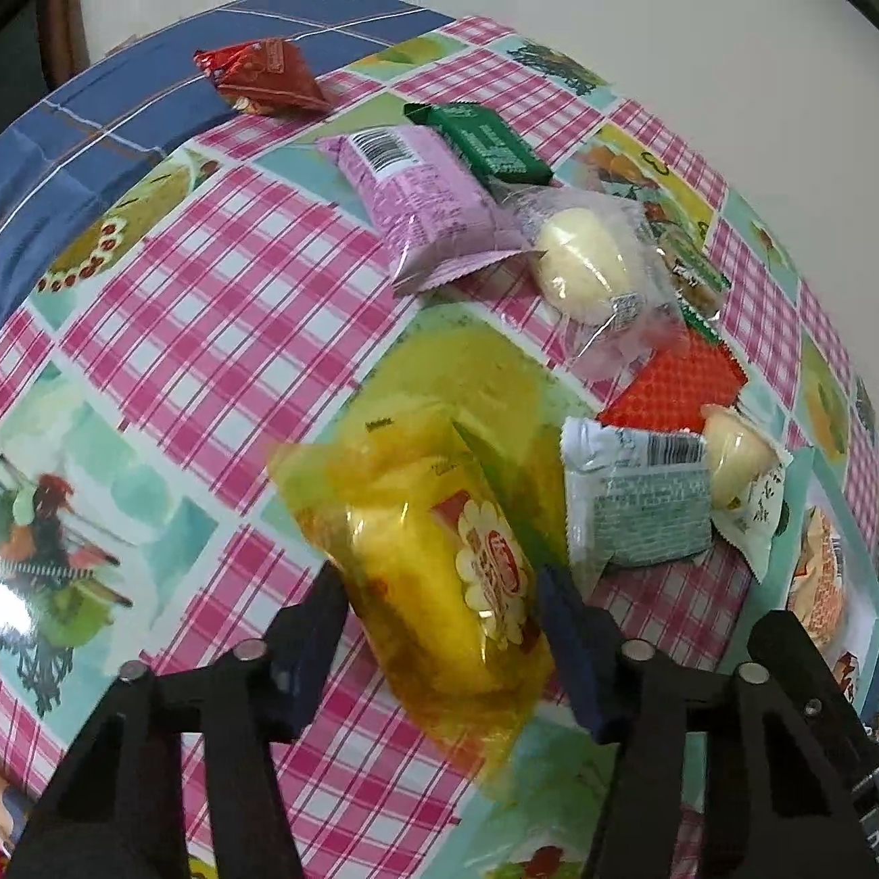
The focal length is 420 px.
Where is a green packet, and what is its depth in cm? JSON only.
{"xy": [495, 153], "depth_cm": 16.3}
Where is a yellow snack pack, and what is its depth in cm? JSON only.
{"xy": [454, 679], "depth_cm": 9.5}
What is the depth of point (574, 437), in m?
0.148
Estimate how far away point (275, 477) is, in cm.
12.9
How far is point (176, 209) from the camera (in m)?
0.142
